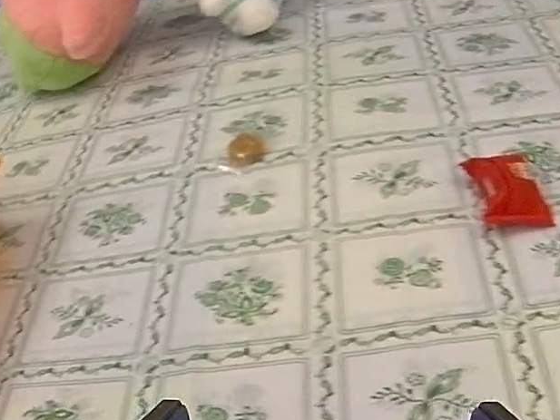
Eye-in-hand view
Input: For a robot that picked up the small brown candy at (x=243, y=150), which way would it carry it to reach the red packet at (x=506, y=191), left or right in the frame? Answer in JSON.
Output: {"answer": "right"}
Input: Does the red packet at (x=506, y=191) measure more than 0.02 m in width? Answer in JSON.
Output: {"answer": true}
